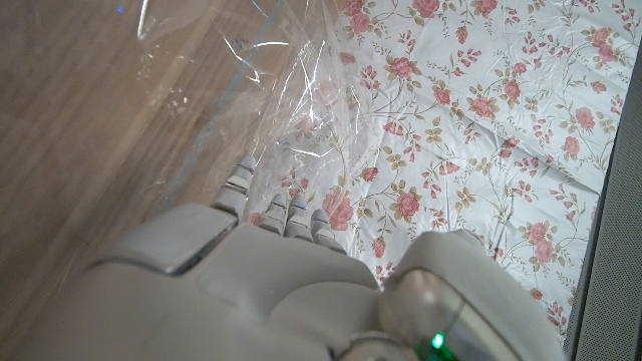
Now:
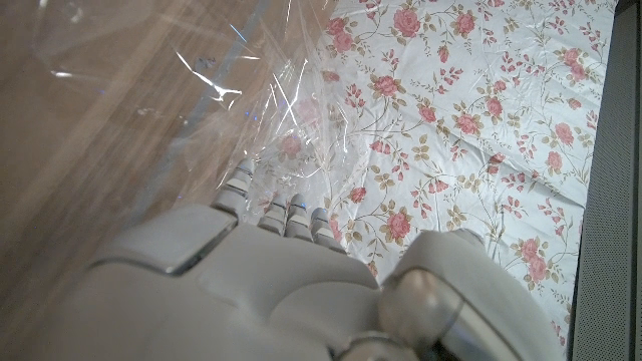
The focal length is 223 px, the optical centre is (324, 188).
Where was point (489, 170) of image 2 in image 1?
[501, 154]
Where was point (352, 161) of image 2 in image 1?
[365, 142]
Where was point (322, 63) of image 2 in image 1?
[339, 45]
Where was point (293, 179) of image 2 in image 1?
[308, 158]
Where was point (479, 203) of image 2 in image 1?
[490, 185]
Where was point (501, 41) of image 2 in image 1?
[524, 21]
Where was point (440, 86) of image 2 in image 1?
[457, 68]
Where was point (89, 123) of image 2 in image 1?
[159, 93]
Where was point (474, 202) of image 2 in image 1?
[485, 184]
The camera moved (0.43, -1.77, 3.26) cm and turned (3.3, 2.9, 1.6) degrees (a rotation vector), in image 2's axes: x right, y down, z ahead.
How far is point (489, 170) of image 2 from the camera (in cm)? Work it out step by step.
Match in image 1: (501, 154)
Lens distortion: small
With the camera's turn undone = (501, 154) rotated by (-3.3, -2.9, -1.6) degrees = (481, 164)
Disparity in x = 481 - 489 = -8 px, too small to triangulate
Depth by eye ≈ 59.7 cm
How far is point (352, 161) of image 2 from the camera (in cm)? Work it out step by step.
Match in image 1: (365, 142)
Lens distortion: small
With the camera's turn undone = (365, 142) rotated by (-3.3, -2.9, -1.6) degrees = (352, 155)
Disparity in y = 155 - 161 = -6 px, too small to triangulate
Depth by eye ≈ 54.6 cm
